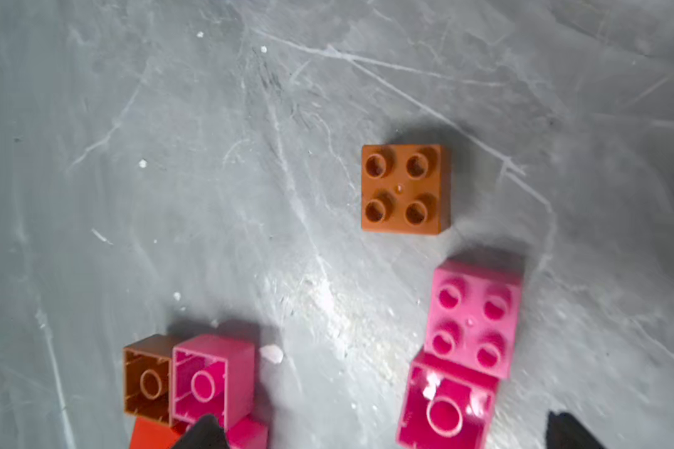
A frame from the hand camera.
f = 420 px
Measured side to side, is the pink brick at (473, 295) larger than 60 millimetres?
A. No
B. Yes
A.

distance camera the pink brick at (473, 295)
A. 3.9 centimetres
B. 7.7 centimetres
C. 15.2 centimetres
C.

